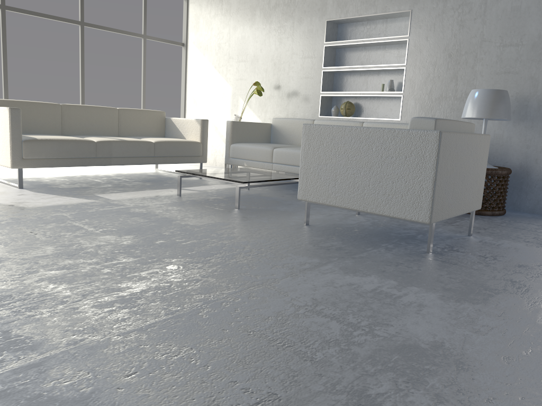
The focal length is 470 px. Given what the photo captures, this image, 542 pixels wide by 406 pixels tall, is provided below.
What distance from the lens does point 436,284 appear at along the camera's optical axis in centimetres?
183

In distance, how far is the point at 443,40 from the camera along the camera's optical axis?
4.07 m

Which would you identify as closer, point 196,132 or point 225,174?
point 225,174

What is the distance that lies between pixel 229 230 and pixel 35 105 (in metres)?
2.53

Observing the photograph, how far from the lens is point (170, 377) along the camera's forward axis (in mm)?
1063

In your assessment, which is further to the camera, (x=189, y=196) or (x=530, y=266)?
(x=189, y=196)

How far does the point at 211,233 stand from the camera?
2447 millimetres

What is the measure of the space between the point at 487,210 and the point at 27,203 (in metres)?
3.18

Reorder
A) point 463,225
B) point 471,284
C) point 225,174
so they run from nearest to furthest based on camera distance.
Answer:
1. point 471,284
2. point 463,225
3. point 225,174

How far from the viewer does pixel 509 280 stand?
76.0 inches

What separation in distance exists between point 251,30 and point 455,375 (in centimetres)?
506

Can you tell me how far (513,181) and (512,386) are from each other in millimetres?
3099

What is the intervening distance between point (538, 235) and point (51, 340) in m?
2.78

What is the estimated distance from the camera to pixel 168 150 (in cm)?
440

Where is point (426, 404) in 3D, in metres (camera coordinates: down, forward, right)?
(0.44, 1.01, 0.34)

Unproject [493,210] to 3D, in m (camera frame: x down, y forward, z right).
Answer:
(0.05, 3.50, 1.66)

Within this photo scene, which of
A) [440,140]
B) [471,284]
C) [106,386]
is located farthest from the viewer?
[440,140]

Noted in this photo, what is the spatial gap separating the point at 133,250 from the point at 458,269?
1.42 metres

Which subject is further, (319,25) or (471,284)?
(319,25)

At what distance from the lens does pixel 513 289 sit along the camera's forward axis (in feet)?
5.98

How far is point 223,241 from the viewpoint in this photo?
2298 millimetres

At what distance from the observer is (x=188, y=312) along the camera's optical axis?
1427 millimetres

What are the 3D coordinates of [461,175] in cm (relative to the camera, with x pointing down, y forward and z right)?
(-14, 242, 98)
